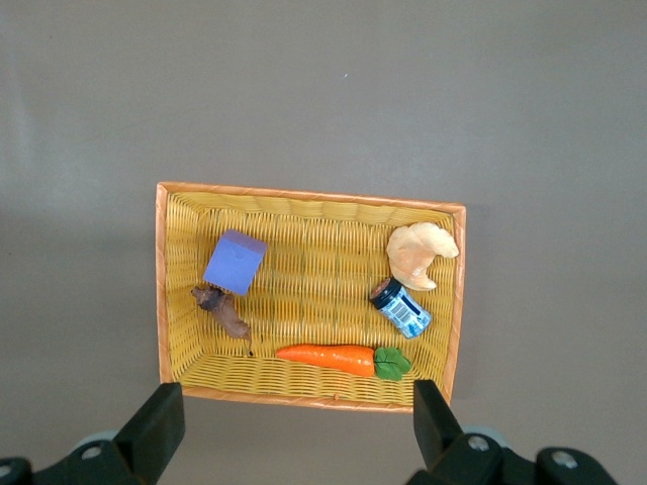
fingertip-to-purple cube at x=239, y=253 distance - 35.2cm
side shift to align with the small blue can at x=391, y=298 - 10.3cm right
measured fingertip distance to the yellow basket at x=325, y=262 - 40.1cm
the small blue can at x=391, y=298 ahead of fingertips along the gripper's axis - 35.6cm
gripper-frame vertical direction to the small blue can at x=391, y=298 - down
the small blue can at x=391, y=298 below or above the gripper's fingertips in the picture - above
